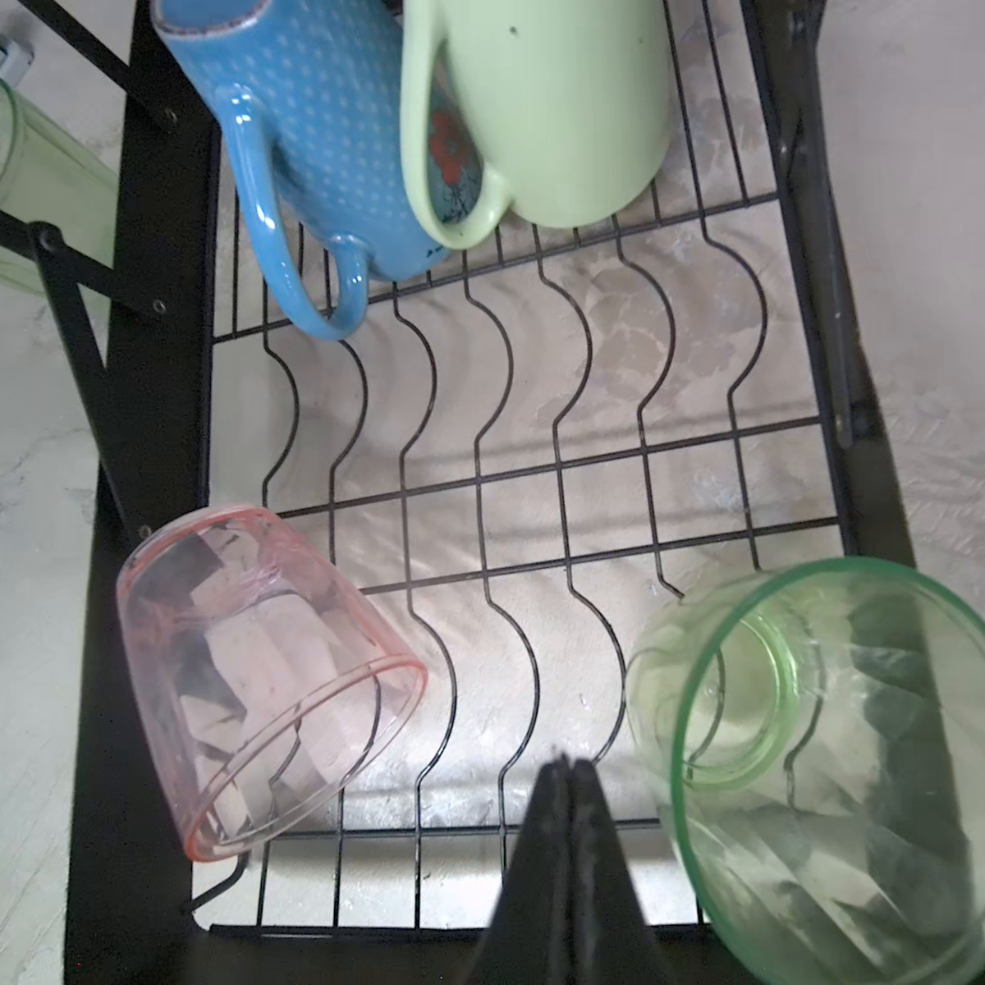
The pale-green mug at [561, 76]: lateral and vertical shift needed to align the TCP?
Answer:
0.1 in left and 4.7 in up
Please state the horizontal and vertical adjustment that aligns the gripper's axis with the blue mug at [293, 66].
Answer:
3.5 in left and 4.8 in up
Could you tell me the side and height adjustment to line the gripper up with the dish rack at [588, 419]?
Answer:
0.3 in right and 0.3 in up
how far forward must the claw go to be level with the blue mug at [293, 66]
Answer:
5.8 in
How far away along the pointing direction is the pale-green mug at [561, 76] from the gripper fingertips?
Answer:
6.1 in
